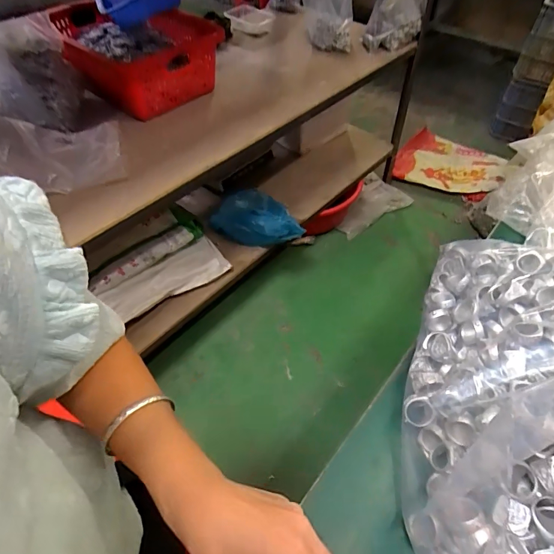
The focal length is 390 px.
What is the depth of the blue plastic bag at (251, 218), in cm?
121.3
